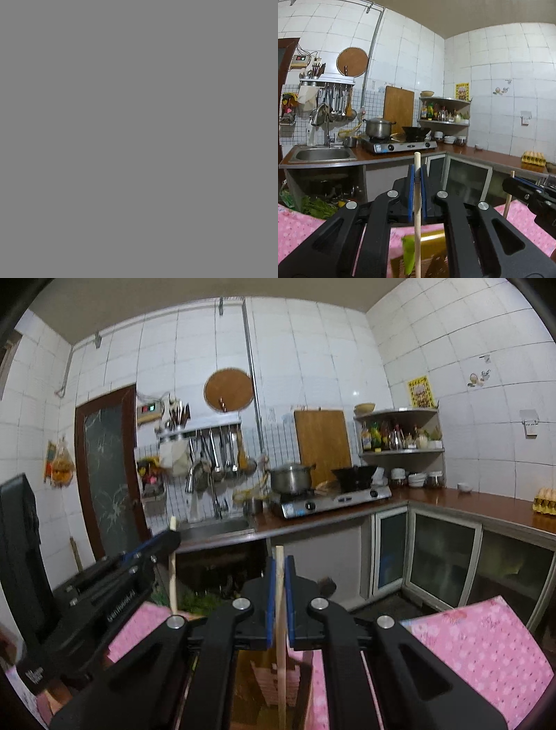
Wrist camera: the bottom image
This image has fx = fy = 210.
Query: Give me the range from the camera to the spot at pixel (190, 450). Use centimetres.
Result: 131.5 centimetres.
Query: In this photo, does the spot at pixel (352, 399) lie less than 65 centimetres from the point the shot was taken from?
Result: No.
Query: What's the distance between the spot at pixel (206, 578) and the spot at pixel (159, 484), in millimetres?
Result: Close to 704 millimetres.
